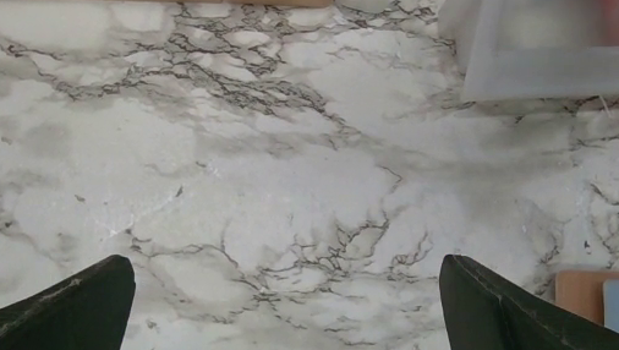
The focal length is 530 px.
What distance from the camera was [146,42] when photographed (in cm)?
31.7

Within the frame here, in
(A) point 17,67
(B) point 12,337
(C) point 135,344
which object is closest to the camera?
(B) point 12,337

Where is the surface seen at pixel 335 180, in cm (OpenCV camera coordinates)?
(1.5, 0.3, 30.9)

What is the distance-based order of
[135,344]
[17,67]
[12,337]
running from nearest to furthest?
[12,337]
[135,344]
[17,67]

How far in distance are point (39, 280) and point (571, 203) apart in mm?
310

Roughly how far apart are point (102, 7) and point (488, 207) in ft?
0.847

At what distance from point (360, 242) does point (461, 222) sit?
6.2 centimetres

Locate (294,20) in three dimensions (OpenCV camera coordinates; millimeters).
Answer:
(-9, -93, 326)

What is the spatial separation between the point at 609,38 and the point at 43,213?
35.6cm

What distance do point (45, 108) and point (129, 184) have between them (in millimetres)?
66

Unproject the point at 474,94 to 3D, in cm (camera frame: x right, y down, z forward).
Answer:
(9.1, -4.4, 29.3)

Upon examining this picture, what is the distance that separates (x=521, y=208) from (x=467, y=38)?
4.12 inches

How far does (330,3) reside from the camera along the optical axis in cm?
32.7

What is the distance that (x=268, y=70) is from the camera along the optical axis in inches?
12.55

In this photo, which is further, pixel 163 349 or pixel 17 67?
pixel 17 67

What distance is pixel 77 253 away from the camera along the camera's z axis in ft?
0.959

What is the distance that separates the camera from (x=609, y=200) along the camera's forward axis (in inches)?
12.49

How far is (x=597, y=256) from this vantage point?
12.23 inches

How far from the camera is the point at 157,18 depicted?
0.321 meters

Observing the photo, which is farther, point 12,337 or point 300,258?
point 300,258

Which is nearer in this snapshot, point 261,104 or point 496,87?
point 496,87

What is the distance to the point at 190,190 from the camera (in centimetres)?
30.3

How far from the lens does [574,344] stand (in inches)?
3.22
